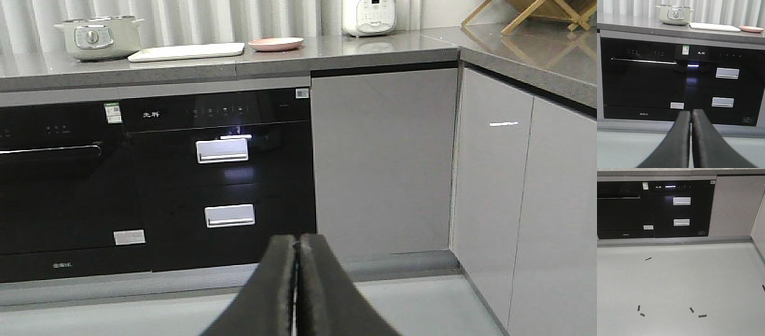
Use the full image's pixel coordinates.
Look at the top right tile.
Input: How far into the scene is the round pink plate at (751,28), counting from the camera (cm)? Answer in JSON.
Output: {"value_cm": 161}
Input: What is the distance between the camera and the cream pot at (673,15) (cm)? Answer in JSON.
Output: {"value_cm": 147}
Input: I want to know how far the black built-in oven at (644,78) is from the camera. Use cm. Answer in JSON.
Output: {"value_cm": 147}
Input: Tell me how far into the scene the tray at (715,27) sits, measured from the camera. Use cm. Answer in JSON.
Output: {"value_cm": 159}
Input: Compute the norm of the vector from the round pink plate at (751,28) to the tray at (715,27). Use cm. Answer in JSON.
Output: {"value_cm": 29}
